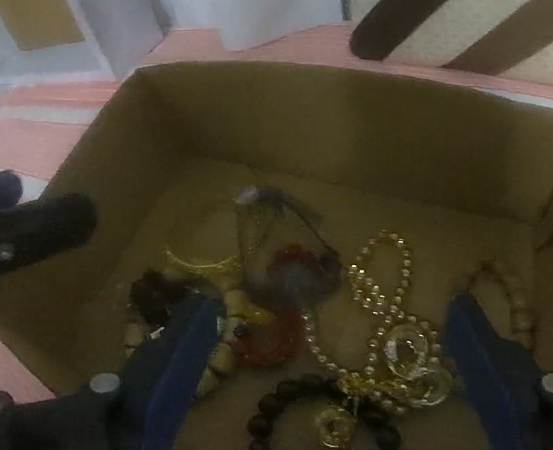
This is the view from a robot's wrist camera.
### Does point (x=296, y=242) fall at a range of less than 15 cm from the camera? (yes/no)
no

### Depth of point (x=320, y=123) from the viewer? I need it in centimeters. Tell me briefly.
Roughly 23.7 cm from the viewpoint.

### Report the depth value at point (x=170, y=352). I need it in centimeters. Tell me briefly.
About 9.2 cm.

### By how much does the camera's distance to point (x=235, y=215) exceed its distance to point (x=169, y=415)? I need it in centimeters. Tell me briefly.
About 20.4 cm further away.

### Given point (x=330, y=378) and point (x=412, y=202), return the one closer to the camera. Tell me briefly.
Point (x=330, y=378), it seems.

